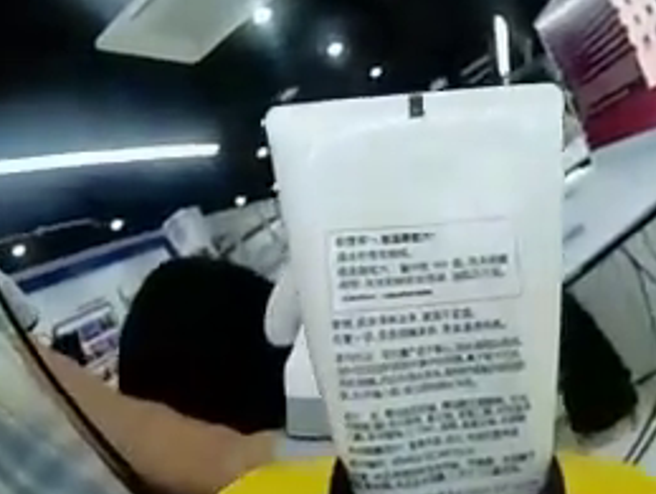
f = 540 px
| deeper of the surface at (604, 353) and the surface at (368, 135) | the surface at (604, 353) |
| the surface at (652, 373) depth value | 1.58 m |
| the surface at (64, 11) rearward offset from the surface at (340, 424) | 2.23 m |
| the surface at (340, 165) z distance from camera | 0.09 m |
